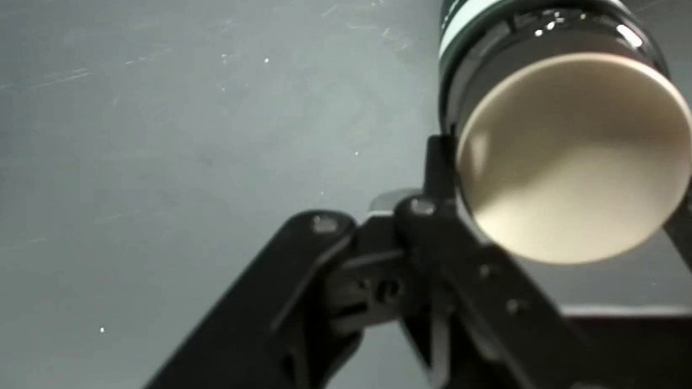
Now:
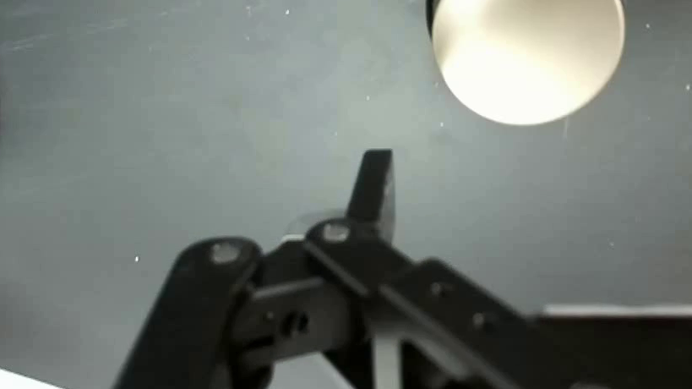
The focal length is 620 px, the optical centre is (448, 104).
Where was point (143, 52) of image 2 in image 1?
[107, 105]
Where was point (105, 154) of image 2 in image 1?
[66, 215]
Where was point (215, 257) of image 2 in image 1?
on the gripper
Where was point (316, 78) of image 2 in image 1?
[299, 131]
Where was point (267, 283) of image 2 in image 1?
on the gripper
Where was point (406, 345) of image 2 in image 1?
on the gripper
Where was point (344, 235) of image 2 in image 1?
on the gripper
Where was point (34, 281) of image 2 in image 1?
out of view
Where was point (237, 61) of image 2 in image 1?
[211, 114]
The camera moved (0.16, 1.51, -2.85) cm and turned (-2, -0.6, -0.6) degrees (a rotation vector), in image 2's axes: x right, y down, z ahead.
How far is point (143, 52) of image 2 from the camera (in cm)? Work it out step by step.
In image 1: (107, 105)
Lens distortion: small
With the camera's turn undone = (107, 105) rotated by (2, 0.6, 0.6) degrees = (115, 80)
Disparity in x = 115 - 143 = -28 px
Pixels from centre = 115 - 448 = -333 px
Depth = (focal length × move right - pixels from centre × move ahead) / disparity = (620 × 0.16 - (-333) × (-2.85)) / (-28) = (99.2 - 949.05) / (-28) = -849.85 / (-28) = 30.4 cm
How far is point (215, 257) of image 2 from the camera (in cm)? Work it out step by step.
In image 1: it moves with the camera, so can't triangulate
Depth ≈ 10.4 cm
